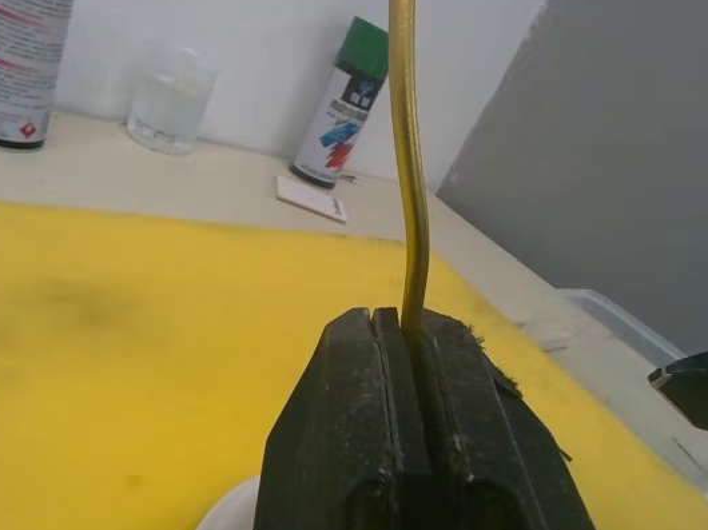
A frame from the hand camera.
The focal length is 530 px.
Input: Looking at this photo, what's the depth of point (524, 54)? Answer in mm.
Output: around 851 millimetres
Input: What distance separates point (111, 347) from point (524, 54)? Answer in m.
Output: around 0.806 metres
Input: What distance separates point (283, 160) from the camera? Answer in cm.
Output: around 67.8 centimetres
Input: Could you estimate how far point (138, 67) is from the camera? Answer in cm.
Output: around 52.3 centimetres
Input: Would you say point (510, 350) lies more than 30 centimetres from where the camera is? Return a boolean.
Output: true
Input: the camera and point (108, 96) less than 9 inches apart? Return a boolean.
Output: false
